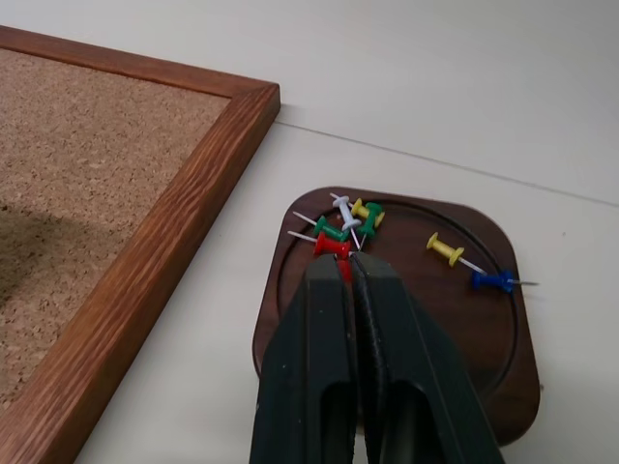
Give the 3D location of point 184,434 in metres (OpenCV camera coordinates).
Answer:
(-0.036, 0.061, 0.115)

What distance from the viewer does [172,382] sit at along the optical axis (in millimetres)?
124

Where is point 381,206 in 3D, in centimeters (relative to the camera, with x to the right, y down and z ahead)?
(3.5, -1.2, 16.9)

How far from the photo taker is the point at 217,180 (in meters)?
0.161

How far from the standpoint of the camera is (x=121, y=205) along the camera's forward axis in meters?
0.155

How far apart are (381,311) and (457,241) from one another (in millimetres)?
105

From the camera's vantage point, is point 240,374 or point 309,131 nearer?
point 240,374

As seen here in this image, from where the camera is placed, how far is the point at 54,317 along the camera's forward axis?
126 mm

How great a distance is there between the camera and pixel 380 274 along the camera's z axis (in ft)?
0.259

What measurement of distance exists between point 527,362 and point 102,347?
14.1 cm

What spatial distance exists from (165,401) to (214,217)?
73mm

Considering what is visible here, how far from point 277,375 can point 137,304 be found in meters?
0.083

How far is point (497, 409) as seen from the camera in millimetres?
120

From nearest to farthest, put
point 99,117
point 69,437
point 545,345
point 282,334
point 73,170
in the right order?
point 282,334 → point 69,437 → point 545,345 → point 73,170 → point 99,117

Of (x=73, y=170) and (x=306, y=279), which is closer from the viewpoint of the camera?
(x=306, y=279)

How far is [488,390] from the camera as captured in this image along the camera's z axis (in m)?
0.124

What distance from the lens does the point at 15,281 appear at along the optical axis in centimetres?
13.4

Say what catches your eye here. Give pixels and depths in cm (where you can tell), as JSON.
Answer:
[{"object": "tray", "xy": [487, 347], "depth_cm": 13.3}, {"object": "red pin", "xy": [334, 247]}]
